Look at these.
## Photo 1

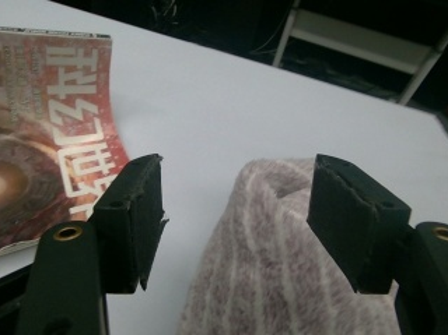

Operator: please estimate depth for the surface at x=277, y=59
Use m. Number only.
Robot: 1.769
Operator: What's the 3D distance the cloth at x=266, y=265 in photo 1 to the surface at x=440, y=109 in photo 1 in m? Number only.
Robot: 2.176
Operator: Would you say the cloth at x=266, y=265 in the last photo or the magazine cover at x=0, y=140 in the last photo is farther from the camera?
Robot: magazine cover
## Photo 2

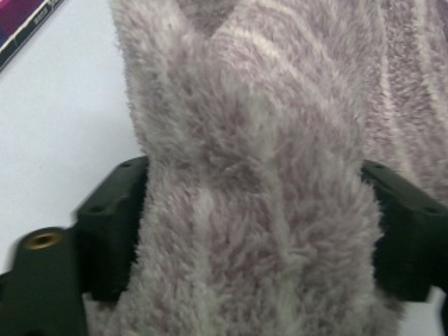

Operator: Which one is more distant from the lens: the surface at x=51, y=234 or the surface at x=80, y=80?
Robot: surface at x=80, y=80
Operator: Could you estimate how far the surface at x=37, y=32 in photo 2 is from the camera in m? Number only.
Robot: 0.165
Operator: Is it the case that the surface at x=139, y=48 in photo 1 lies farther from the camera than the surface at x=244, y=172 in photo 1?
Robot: Yes.
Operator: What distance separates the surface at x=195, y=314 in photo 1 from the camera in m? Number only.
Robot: 0.134
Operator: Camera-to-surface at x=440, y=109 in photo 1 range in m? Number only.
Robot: 1.850
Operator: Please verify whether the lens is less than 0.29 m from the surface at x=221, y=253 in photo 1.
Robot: Yes.
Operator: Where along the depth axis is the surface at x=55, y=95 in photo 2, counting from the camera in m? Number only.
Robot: 0.144
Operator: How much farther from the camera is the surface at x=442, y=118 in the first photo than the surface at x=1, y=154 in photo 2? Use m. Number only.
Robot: 1.728
